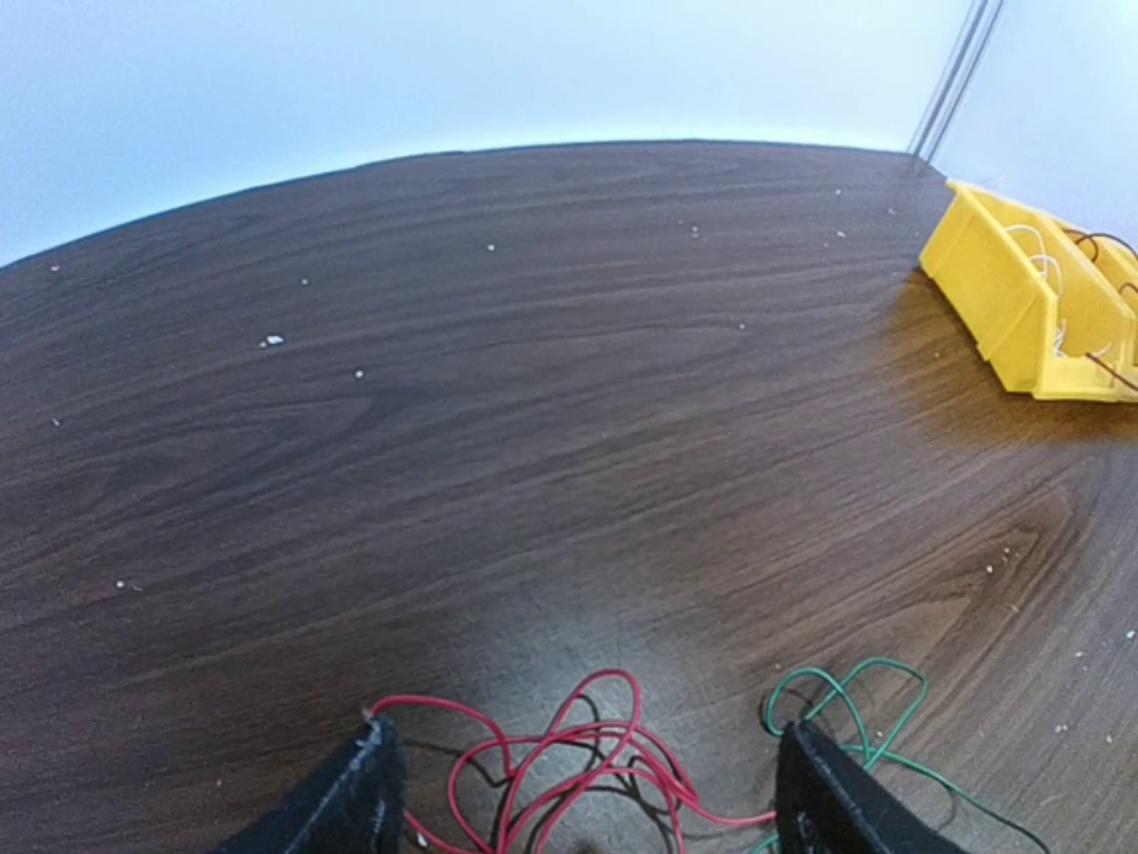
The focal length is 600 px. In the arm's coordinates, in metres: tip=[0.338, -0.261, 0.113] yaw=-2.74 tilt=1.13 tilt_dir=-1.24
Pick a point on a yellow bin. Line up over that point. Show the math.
Yellow bin: pixel (1053, 324)
Going straight down, the gripper lands at: (540, 805)
Error right in the image ~ 0.298 m
Error up in the image ~ 0.230 m
Image right, in the arm's axes = (cos(yaw), sin(yaw)) = (cos(-2.74), sin(-2.74)) = (-0.920, -0.391)
Image up, in the arm's axes = (-sin(yaw), cos(yaw)) = (0.391, -0.920)
Move = error right * image right + error up * image up = 0.298 * (-0.920, -0.391) + 0.230 * (0.391, -0.920) = (-0.184, -0.328) m
Goal = tip + move = (0.338, -0.261) + (-0.184, -0.328) = (0.154, -0.589) m
Length of the move = sqrt((-0.184)**2 + (-0.328)**2) = 0.376 m
Lined up before the move (within 0.02 m)? 0.376 >= 0.02, so no
